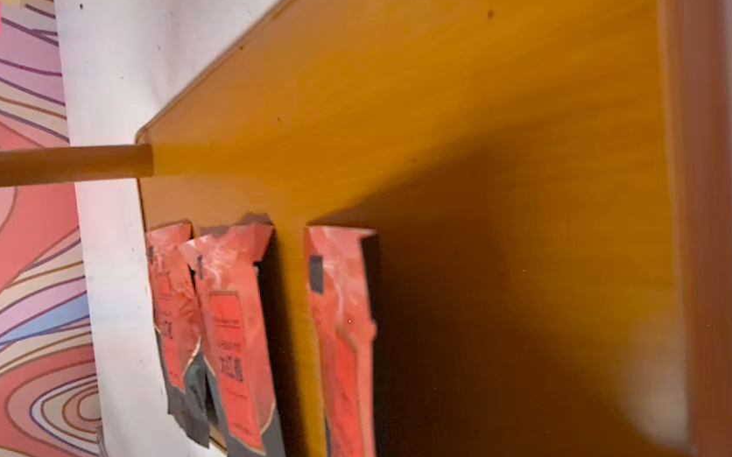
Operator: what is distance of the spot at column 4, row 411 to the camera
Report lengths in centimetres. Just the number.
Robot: 70.1
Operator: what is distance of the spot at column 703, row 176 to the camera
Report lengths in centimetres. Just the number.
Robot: 6.8
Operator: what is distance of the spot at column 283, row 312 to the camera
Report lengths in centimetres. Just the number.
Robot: 17.5
